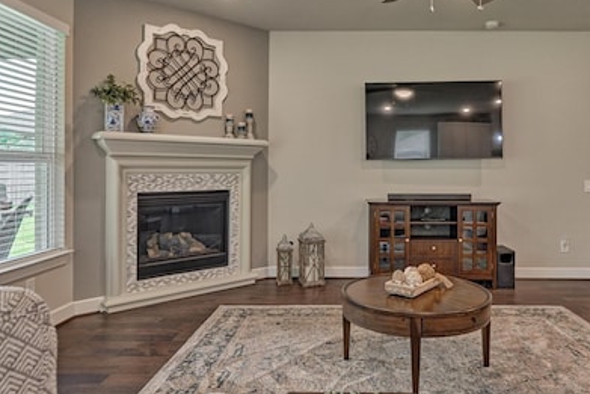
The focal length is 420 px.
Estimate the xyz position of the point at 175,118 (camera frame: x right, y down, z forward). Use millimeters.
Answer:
(-1093, -751, 4110)

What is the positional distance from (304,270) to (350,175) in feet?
3.71

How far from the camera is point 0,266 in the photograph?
10.1 ft

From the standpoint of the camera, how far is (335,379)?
2391 millimetres

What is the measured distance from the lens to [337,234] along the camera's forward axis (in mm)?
4641

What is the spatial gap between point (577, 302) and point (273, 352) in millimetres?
2684

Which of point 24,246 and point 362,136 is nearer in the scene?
point 24,246

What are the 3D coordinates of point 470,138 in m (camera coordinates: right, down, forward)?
(1.86, -0.63, 4.26)

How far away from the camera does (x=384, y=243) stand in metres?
4.22

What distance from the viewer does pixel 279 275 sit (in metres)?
4.41

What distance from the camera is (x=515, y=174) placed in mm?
4342

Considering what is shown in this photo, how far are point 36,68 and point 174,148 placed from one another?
1136 mm

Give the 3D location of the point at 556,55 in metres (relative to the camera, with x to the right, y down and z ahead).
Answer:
(2.84, -1.55, 4.19)

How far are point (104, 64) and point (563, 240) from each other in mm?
4811

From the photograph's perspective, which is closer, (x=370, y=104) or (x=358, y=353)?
(x=358, y=353)

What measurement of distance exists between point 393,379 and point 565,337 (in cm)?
138

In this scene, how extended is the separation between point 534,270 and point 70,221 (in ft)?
14.6

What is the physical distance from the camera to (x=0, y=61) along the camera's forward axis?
9.87 feet

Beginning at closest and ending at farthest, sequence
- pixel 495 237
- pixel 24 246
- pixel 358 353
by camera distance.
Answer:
1. pixel 358 353
2. pixel 24 246
3. pixel 495 237

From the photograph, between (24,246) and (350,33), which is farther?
(350,33)

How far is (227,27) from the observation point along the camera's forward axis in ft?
14.2

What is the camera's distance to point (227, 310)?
3654 millimetres

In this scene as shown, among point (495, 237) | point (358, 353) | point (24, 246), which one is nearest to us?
point (358, 353)
